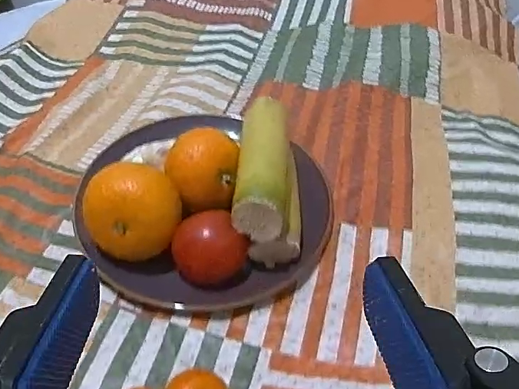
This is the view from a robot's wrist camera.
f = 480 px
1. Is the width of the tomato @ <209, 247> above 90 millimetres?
no
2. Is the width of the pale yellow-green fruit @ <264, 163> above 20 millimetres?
yes
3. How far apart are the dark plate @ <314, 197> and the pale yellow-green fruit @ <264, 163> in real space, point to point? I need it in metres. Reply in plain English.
The Euclidean distance from the dark plate @ <314, 197> to the pale yellow-green fruit @ <264, 163> measures 0.074 metres.
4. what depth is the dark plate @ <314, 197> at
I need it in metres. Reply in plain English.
In this image, the depth of the dark plate @ <314, 197> is roughly 0.357 metres.
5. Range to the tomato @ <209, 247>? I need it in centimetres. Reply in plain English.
The estimated depth of the tomato @ <209, 247> from the camera is 29.2 centimetres.
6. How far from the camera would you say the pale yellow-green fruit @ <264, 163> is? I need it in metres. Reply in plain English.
The pale yellow-green fruit @ <264, 163> is at a depth of 0.304 metres.
